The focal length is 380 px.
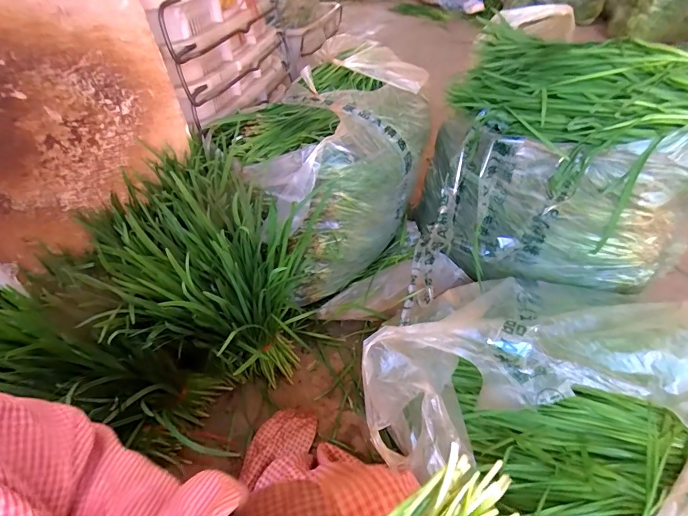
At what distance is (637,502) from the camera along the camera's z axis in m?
0.488

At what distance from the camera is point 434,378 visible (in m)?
0.654

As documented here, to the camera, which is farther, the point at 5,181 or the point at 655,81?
the point at 655,81

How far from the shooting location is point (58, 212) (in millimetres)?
527

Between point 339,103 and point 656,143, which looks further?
point 339,103

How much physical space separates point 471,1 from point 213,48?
2118 mm

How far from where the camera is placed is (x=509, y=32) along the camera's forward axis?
2.377 ft

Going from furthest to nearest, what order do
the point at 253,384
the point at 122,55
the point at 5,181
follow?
the point at 253,384
the point at 122,55
the point at 5,181

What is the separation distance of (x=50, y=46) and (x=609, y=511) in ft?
3.039

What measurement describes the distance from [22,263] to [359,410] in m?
0.616

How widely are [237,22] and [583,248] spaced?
2.797 ft

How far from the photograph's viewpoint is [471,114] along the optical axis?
0.715 m

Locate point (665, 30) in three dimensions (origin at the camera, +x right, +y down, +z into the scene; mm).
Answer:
(1462, -1033, 1721)

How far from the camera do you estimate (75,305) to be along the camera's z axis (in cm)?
53.5

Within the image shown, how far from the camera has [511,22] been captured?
2.453 ft

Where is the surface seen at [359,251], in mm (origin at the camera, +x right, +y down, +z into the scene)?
(33, -15, 836)

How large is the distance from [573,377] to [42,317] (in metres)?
0.747

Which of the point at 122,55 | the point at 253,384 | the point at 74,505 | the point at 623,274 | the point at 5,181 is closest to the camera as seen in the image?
the point at 74,505

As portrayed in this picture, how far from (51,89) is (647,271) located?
3.289 feet

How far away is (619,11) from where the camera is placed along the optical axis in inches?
68.79

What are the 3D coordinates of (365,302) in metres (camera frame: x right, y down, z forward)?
(0.048, 0.099, 0.844)

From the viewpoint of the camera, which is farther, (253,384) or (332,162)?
(253,384)

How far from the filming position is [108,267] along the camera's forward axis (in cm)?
54.2
